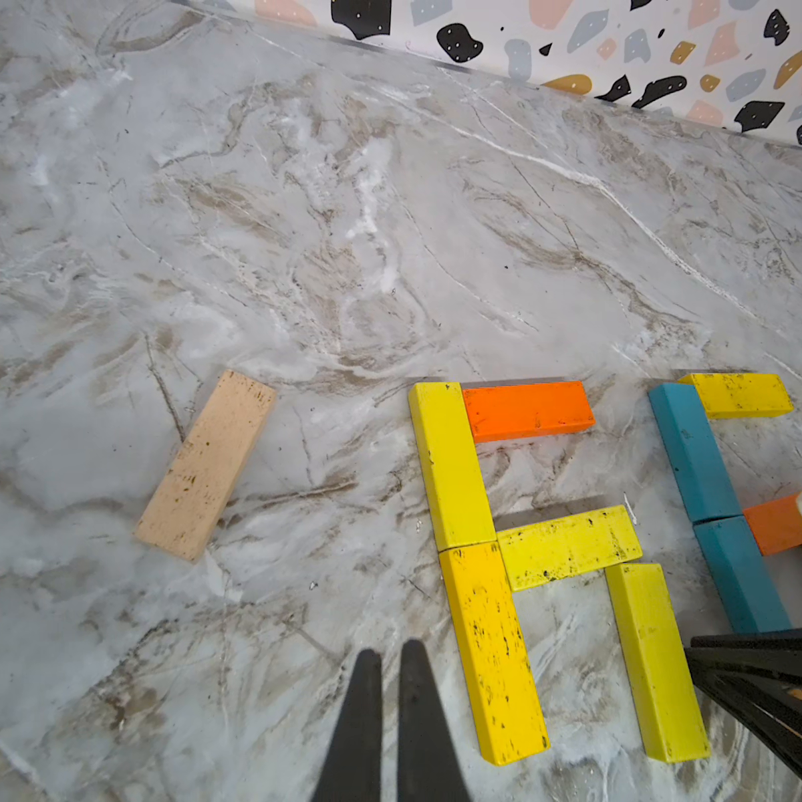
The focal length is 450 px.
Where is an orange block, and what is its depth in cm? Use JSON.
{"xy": [524, 409], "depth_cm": 27.8}
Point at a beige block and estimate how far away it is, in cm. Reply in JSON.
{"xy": [206, 466], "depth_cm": 21.4}
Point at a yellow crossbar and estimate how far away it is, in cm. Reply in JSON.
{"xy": [567, 546], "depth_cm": 24.9}
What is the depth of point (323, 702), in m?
0.202
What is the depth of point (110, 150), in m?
0.284
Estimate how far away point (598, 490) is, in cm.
28.7
